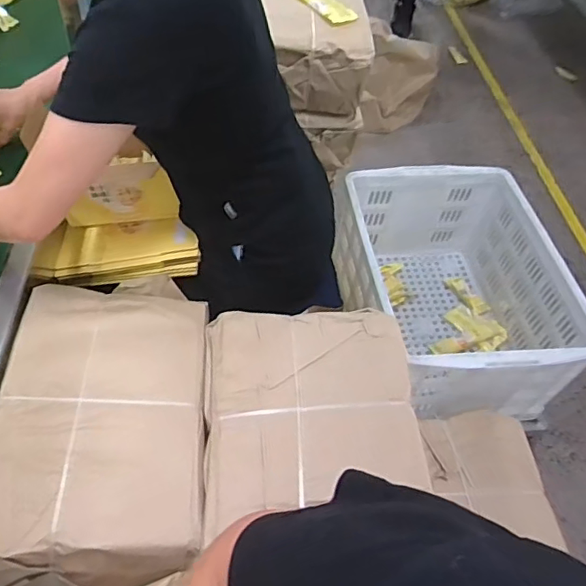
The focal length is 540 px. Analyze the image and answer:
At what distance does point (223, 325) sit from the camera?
0.77m

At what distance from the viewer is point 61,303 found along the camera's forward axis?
2.454ft

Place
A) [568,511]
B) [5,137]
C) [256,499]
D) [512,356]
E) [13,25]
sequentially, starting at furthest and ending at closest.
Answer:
[568,511]
[13,25]
[512,356]
[5,137]
[256,499]

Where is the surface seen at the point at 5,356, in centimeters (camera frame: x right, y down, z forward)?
(-38.2, 8.5, 68.3)

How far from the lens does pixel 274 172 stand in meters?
0.82

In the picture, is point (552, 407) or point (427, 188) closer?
point (427, 188)

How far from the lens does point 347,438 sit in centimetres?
69.4

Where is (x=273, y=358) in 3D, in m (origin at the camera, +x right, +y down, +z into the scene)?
(-0.028, 0.091, 0.749)

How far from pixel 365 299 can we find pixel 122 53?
31.52 inches

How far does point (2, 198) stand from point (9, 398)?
25.1 centimetres

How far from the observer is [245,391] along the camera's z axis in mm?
709

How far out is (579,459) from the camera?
150.0 cm

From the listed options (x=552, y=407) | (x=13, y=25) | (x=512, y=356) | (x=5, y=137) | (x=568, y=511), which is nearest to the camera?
(x=5, y=137)

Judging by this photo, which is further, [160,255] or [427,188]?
[427,188]

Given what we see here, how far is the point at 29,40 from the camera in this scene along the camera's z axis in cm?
119.7

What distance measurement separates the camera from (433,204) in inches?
57.05

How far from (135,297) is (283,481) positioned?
0.35 m

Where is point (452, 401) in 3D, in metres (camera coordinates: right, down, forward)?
(0.360, 0.245, 1.275)

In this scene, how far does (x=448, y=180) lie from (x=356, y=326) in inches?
28.35

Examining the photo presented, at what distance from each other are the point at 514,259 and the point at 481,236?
0.12 m

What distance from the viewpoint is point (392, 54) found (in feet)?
6.89

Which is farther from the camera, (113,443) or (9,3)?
(9,3)

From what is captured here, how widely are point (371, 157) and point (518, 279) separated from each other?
1.15 metres
